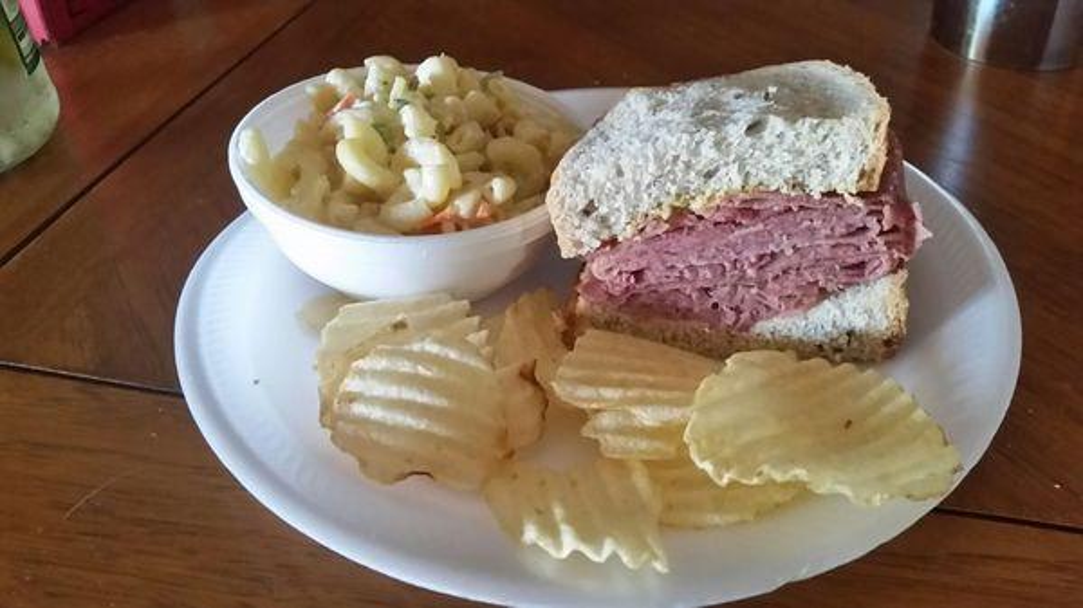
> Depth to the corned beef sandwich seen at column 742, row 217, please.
Close to 49.6 centimeters.
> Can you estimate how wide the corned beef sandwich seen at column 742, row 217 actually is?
10.3 centimeters
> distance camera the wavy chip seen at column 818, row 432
I'd say 45.4 centimeters.
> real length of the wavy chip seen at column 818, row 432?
I'd guess 6.6 centimeters.
